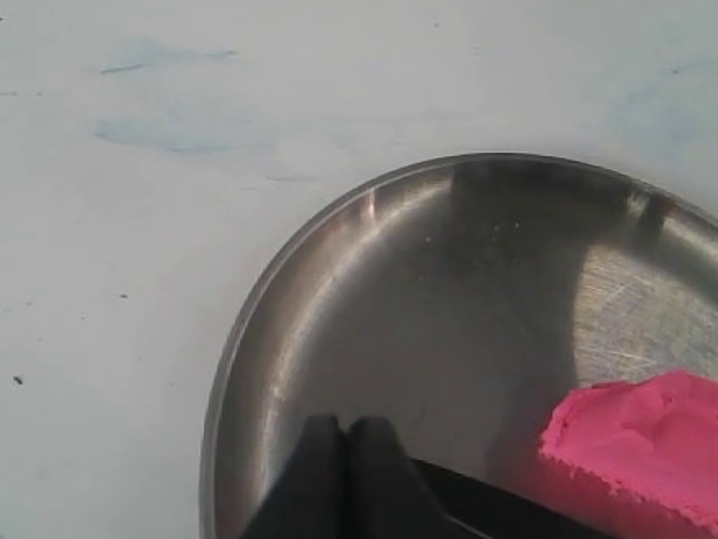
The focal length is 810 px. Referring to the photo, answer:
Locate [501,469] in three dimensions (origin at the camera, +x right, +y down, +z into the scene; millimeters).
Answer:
(44, 62, 254)

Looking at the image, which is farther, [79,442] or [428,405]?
[428,405]

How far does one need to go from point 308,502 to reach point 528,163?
0.800ft

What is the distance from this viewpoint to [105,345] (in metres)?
0.24

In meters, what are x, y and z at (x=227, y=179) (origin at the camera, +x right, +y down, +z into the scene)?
(-0.048, -0.033, 0.294)

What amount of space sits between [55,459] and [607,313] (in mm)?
196

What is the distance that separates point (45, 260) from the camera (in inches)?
10.03

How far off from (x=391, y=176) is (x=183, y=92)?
0.296ft

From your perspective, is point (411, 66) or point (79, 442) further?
point (411, 66)

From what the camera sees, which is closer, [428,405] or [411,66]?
[428,405]

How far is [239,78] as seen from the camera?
325 mm

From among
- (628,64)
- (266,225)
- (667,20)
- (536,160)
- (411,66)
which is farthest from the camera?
(667,20)

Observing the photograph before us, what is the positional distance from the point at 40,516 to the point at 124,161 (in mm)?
126

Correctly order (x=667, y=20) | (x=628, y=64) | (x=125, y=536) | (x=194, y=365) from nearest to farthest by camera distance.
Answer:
(x=125, y=536), (x=194, y=365), (x=628, y=64), (x=667, y=20)

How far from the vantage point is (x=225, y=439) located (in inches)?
8.75

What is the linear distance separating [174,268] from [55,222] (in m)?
0.04

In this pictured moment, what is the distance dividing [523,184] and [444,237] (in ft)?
0.14

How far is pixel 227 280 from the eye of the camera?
0.885ft

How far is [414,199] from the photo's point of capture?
0.29 metres

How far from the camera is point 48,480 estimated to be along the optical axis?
0.717 ft

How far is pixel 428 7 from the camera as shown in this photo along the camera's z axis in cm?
38.6

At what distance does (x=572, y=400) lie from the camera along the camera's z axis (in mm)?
271

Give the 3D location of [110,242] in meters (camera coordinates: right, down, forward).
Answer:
(-0.082, -0.009, 0.265)
